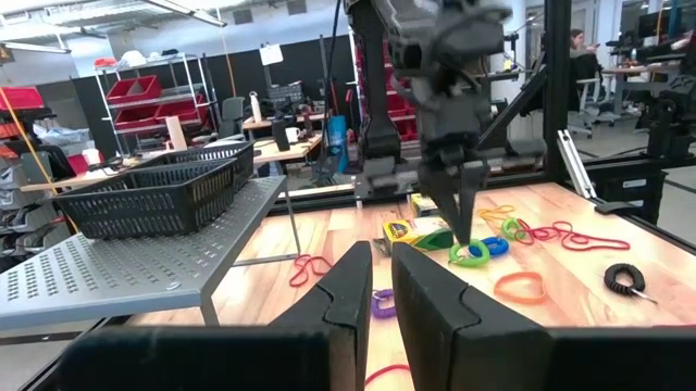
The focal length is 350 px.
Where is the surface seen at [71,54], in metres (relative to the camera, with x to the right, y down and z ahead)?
(-3.375, -1.739, 4.207)

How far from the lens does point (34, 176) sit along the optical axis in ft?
6.998

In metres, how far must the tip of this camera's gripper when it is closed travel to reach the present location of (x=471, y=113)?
0.251

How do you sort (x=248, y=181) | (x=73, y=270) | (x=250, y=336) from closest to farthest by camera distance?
1. (x=250, y=336)
2. (x=73, y=270)
3. (x=248, y=181)

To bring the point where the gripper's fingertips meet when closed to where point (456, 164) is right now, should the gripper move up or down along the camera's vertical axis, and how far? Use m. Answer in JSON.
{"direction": "up", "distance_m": 0.054}

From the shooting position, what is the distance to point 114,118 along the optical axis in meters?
4.155

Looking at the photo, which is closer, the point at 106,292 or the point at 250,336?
the point at 250,336

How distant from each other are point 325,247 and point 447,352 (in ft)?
1.779

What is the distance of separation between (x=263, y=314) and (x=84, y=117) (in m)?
5.108

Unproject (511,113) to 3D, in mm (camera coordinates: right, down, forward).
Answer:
(326, -173, 712)

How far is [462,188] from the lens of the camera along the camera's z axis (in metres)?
0.354

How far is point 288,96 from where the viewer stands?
3625 millimetres

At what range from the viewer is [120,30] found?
412.9 cm

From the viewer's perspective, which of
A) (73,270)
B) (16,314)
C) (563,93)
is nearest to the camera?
(16,314)

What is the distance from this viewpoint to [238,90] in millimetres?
4180

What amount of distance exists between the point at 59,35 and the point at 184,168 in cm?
521.0

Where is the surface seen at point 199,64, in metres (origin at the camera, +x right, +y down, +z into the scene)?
(-1.770, -1.570, 4.095)

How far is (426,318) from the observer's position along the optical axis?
7.2cm

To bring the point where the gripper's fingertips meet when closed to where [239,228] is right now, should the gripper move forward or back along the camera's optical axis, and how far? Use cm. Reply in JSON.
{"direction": "forward", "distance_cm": 23.7}

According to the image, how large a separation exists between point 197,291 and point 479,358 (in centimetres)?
22.9

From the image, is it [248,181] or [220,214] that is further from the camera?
[248,181]

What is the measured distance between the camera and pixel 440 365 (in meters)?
0.066

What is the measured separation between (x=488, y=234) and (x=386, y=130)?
27.8 centimetres

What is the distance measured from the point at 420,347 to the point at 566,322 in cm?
35.1

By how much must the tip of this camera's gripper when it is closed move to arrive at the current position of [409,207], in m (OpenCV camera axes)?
(0.108, 0.000, 0.605)

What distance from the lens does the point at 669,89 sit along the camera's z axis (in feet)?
2.218

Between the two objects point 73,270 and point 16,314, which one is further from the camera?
point 73,270
